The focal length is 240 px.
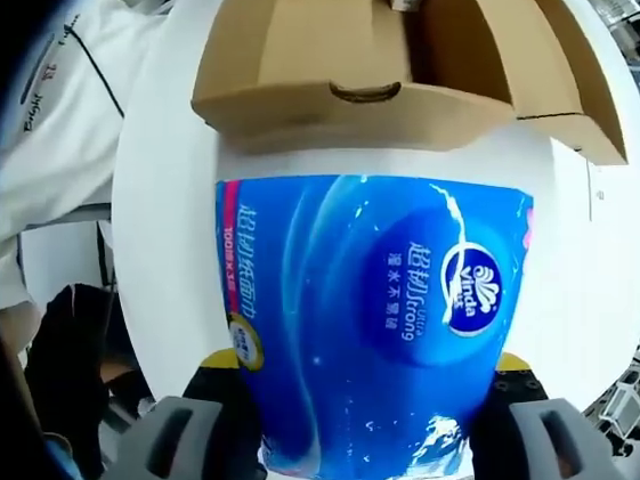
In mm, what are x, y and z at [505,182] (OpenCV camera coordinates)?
(164, -53, 164)

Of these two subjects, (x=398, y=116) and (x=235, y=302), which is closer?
(x=235, y=302)

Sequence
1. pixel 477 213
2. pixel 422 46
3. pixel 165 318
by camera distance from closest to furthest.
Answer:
pixel 477 213 → pixel 422 46 → pixel 165 318

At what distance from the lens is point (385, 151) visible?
0.556 ft

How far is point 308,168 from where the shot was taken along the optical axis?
0.573ft

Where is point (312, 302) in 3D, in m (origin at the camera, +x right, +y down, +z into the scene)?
(-0.002, 0.016, 0.059)

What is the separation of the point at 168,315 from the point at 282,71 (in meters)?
0.245

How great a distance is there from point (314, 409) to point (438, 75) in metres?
0.225

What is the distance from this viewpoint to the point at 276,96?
86mm

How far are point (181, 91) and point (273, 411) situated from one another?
26.2 cm

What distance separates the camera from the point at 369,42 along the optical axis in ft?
0.519

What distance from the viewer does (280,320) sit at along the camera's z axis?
2.42 inches

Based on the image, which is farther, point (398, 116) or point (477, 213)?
point (398, 116)

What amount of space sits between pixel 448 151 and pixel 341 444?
20.0 centimetres

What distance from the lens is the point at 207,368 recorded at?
80mm

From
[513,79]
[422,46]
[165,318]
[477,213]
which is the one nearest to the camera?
[477,213]

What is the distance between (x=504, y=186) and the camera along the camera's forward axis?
0.539 feet

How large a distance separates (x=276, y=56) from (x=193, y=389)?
0.234m

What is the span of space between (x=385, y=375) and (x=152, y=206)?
9.13 inches

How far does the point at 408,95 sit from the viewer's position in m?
0.081

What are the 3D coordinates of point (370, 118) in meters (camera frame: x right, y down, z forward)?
(0.024, -0.062, 0.109)

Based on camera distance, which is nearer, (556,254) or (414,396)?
(414,396)

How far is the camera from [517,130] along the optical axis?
15.7cm
